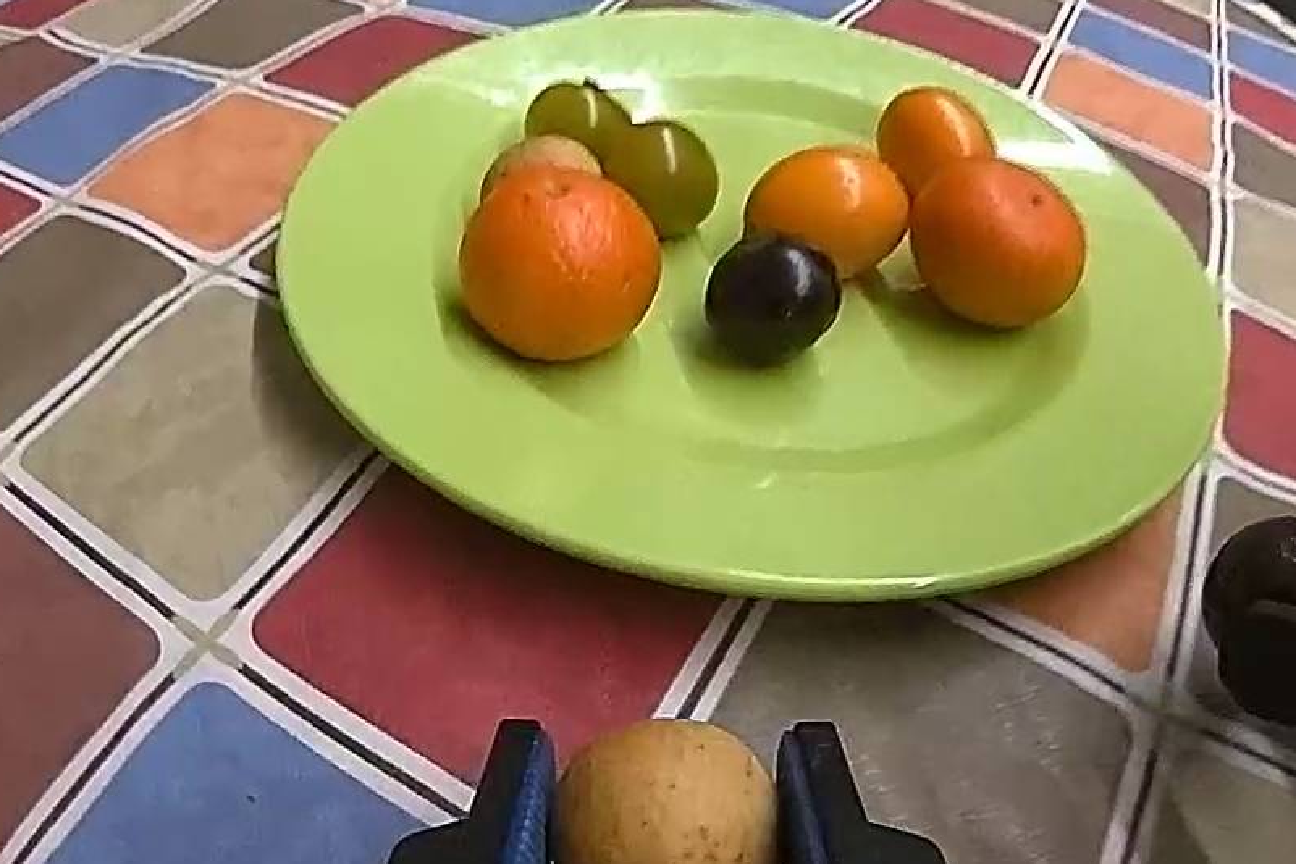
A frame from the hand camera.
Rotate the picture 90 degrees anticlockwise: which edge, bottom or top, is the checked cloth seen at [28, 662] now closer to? Bottom.
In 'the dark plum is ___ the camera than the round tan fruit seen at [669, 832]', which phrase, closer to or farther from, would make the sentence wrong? Closer to.
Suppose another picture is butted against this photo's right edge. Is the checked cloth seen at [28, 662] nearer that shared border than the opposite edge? No.
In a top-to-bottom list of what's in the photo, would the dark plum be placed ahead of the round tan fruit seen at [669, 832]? Yes.
